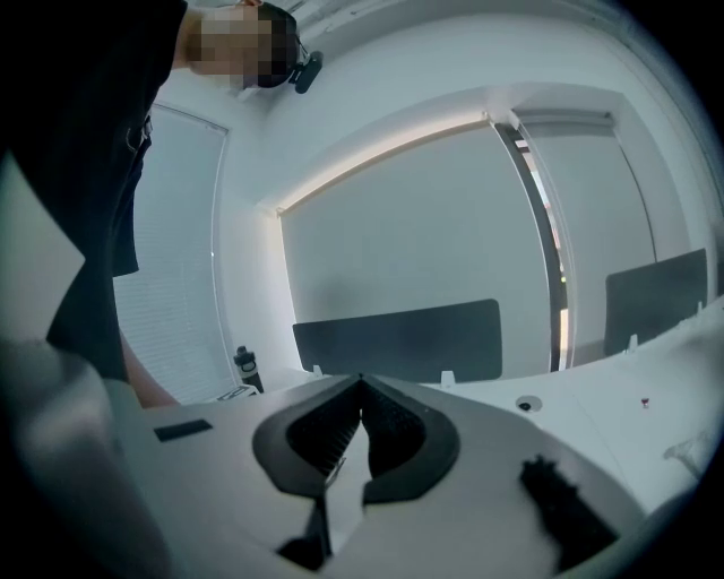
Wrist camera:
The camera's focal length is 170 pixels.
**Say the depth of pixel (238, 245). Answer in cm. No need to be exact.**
roughly 85cm

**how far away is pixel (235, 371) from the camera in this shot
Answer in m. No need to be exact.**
roughly 0.70m

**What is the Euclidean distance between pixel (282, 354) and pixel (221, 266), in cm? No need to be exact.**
roughly 62cm

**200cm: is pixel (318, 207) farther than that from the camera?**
no

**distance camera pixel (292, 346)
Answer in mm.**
roughly 1008mm

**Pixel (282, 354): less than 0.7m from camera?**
no

